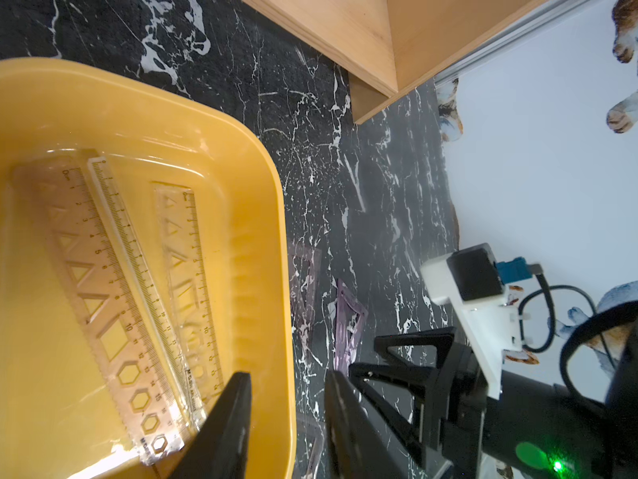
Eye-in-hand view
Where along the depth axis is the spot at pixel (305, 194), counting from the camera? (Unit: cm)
30.2 cm
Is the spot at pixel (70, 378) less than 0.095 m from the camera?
No
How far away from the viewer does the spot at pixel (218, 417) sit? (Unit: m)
0.069 m
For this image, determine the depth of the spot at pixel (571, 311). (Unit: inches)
21.3 in
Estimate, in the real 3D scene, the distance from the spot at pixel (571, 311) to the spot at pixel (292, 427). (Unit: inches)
23.4 in
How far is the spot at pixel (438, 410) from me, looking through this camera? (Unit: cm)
20.8 cm
